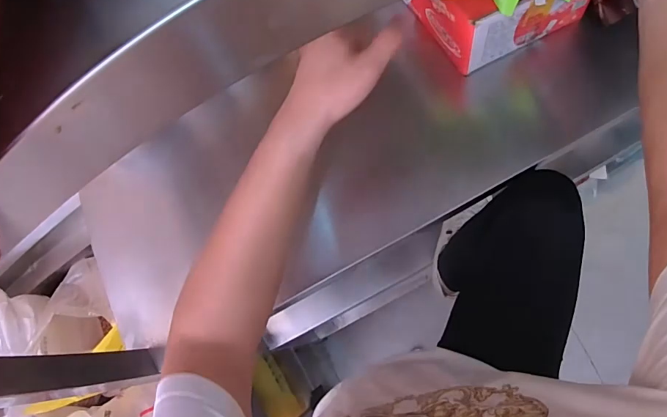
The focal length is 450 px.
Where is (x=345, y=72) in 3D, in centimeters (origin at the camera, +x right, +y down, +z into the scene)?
(0.7, -11.2, 36.1)

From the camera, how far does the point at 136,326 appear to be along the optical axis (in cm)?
57.4

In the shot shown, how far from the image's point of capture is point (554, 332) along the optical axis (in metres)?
0.53

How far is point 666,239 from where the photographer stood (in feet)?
0.89

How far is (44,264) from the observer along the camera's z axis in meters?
0.97

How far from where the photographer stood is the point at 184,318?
1.236ft

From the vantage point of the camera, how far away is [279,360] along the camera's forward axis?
1.41 metres

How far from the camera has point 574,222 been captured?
0.49m

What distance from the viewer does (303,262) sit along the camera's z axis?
627 millimetres

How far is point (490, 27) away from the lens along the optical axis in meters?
0.47
